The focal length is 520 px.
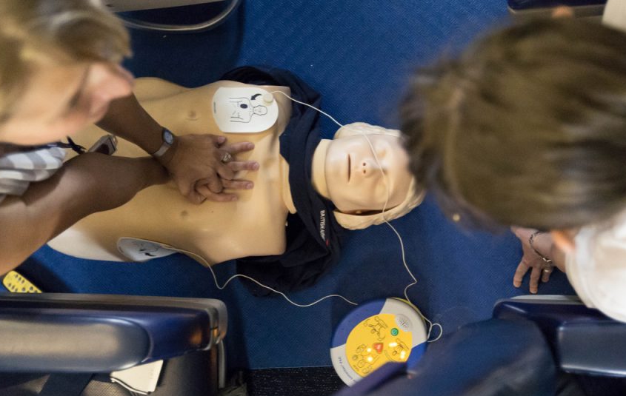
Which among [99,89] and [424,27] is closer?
[99,89]

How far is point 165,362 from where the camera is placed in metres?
1.10

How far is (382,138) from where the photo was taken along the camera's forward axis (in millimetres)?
1229

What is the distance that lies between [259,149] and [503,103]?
31.1 inches

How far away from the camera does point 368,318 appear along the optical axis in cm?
146

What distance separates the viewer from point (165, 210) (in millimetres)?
1247

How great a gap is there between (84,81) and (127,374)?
64 centimetres

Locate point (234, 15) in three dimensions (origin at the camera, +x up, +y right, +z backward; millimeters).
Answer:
(539, -231, -1540)

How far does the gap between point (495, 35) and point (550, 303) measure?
559 millimetres

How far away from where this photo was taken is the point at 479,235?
1433 mm

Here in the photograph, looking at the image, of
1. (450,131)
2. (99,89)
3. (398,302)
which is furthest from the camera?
(398,302)

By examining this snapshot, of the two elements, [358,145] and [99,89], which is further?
[358,145]

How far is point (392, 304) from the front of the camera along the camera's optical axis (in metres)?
1.45

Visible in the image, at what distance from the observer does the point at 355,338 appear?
4.78ft

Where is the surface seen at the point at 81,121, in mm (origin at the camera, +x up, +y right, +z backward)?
(114, -342, -782)

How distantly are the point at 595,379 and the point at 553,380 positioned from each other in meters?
0.18

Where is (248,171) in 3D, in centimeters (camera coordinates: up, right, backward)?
(6, -15, -125)

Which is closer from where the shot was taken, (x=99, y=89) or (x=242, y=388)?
(x=99, y=89)

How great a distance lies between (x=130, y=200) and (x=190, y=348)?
14.7 inches

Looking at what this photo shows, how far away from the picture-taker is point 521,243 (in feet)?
4.68

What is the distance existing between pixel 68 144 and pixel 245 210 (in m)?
0.41

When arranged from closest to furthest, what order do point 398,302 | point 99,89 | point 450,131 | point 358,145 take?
1. point 450,131
2. point 99,89
3. point 358,145
4. point 398,302

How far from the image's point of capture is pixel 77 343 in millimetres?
897
